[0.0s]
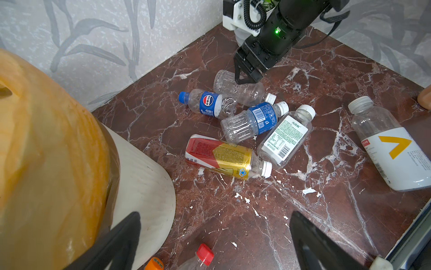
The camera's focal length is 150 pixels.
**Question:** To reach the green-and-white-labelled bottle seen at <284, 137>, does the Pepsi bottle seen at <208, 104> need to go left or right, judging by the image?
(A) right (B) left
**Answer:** A

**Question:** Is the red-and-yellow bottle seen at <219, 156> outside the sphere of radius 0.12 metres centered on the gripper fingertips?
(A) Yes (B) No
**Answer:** A

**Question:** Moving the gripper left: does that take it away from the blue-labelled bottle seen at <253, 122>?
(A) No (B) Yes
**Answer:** B

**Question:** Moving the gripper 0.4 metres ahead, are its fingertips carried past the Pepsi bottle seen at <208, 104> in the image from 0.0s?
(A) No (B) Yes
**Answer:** B

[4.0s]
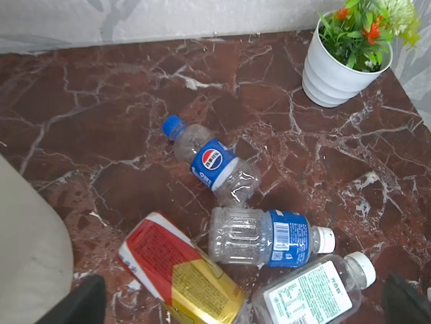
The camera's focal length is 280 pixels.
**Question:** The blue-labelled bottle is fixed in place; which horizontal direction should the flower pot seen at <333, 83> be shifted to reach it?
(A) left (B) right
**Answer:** A

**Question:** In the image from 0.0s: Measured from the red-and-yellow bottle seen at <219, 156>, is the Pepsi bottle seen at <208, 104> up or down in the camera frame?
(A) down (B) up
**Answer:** B

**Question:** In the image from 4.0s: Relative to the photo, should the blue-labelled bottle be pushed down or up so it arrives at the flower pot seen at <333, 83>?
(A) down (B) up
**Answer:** B

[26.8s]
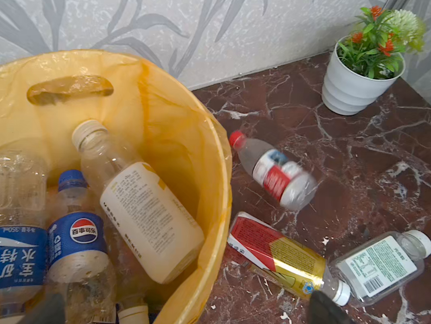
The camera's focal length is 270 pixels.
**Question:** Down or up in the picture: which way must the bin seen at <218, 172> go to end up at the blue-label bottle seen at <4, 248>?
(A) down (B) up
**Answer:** A

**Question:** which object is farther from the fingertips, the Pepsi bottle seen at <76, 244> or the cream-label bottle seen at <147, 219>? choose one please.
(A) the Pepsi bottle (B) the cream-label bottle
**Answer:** A

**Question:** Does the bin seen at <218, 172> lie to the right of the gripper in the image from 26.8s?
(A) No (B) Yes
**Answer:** B

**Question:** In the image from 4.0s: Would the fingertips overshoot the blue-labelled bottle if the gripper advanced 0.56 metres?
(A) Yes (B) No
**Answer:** A

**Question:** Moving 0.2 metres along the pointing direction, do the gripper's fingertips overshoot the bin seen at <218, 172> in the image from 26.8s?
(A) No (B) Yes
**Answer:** B

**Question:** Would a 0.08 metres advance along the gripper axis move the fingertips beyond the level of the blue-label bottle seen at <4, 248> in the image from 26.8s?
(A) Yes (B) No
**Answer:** B

